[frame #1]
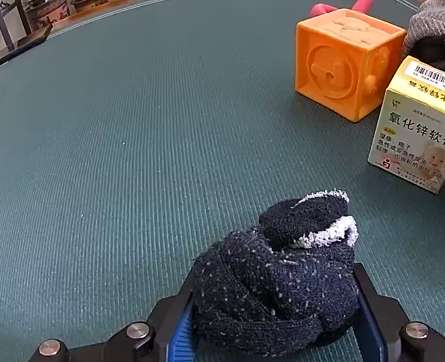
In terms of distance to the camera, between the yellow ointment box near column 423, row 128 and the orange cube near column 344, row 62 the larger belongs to the orange cube.
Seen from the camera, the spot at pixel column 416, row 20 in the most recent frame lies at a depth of 15 centimetres.
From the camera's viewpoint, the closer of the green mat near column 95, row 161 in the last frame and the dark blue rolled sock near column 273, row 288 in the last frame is the dark blue rolled sock.
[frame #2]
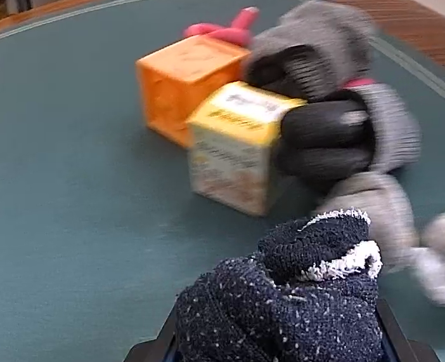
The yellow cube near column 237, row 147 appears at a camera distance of 19 centimetres.
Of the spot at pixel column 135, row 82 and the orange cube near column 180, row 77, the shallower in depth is the orange cube near column 180, row 77.
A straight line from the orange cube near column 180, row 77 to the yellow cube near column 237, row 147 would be 7 centimetres long.
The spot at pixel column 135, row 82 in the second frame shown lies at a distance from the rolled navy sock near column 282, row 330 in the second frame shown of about 30 centimetres.
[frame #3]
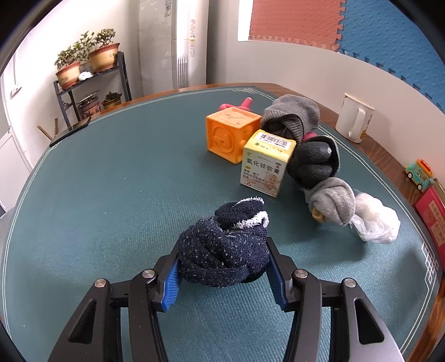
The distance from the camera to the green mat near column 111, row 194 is 19 centimetres.
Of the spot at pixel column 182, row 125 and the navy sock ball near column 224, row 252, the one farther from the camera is the spot at pixel column 182, row 125.
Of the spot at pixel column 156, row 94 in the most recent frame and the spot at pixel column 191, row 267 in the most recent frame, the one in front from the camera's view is the spot at pixel column 191, row 267 in the most recent frame.
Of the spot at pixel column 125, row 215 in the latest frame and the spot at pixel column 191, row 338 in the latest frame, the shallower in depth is the spot at pixel column 191, row 338 in the latest frame.
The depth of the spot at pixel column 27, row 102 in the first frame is 28 centimetres.
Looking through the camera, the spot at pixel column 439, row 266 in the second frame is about 15 centimetres away.
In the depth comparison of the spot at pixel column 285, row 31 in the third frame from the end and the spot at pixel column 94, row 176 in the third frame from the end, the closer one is the spot at pixel column 94, row 176 in the third frame from the end.
